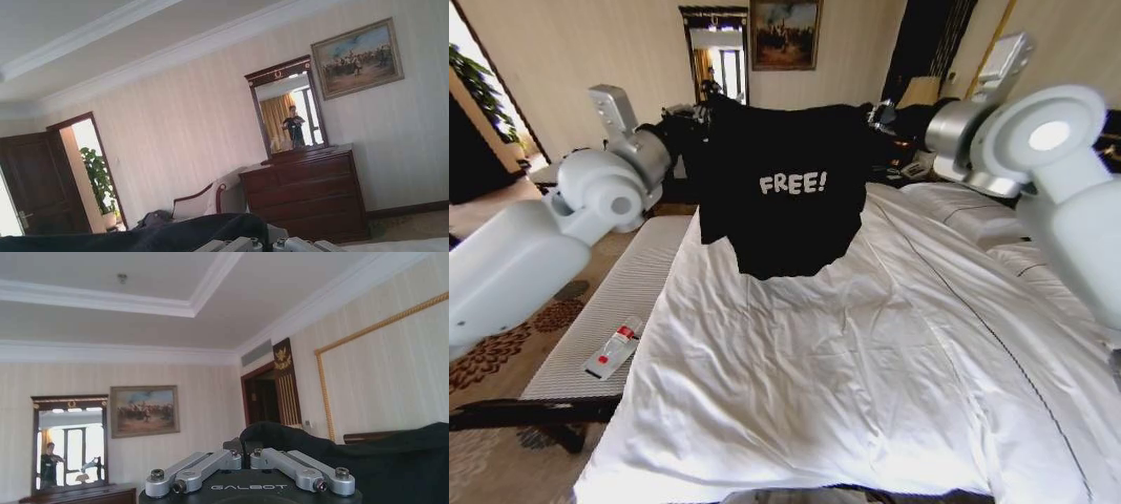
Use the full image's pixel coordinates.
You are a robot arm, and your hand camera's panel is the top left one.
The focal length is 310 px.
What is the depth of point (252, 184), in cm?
322.5
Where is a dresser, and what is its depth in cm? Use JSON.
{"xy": [307, 193], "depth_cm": 305.9}
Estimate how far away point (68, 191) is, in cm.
467.9
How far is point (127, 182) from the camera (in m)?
4.336
